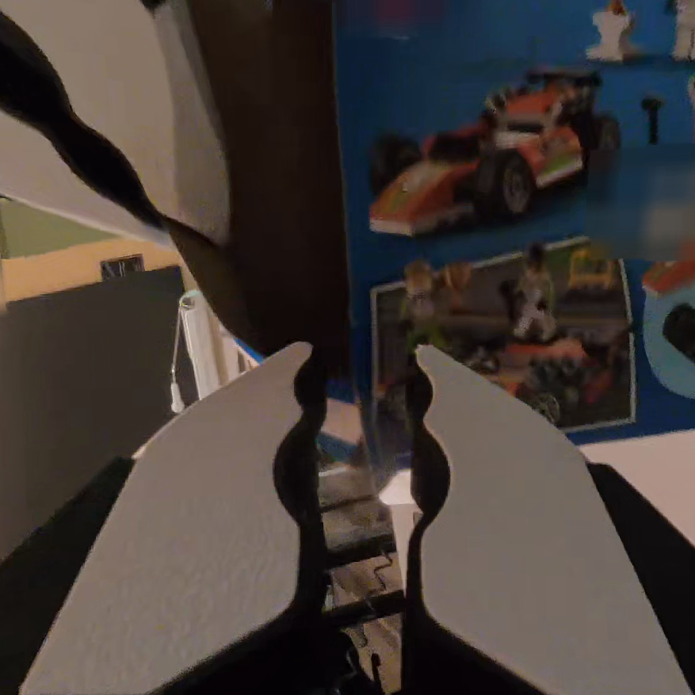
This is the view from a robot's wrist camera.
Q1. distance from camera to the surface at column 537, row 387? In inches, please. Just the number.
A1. 7

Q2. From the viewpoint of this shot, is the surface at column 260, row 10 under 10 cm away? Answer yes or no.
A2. no

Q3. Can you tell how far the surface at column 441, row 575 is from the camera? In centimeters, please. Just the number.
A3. 7

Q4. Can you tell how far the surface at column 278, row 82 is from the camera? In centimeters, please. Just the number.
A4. 15

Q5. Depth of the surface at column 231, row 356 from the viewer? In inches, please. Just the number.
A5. 29

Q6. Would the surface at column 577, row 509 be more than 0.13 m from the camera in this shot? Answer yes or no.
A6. no

